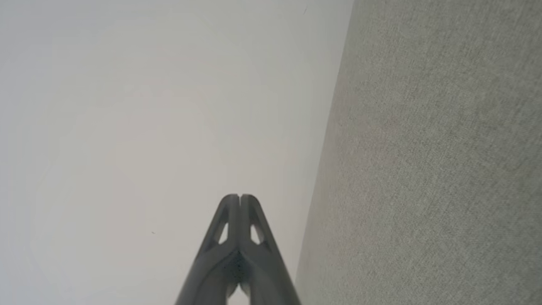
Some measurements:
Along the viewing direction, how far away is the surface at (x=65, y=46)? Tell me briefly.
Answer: It's about 48.7 centimeters away.
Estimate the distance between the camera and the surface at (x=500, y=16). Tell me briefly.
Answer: Approximately 15.4 centimeters.
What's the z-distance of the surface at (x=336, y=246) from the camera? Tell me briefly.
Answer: Its depth is about 36.0 centimeters.
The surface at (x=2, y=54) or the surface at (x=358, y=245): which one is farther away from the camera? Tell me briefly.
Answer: The surface at (x=2, y=54) is more distant.
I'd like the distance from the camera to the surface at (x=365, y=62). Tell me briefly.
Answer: 30.0 centimeters or so.
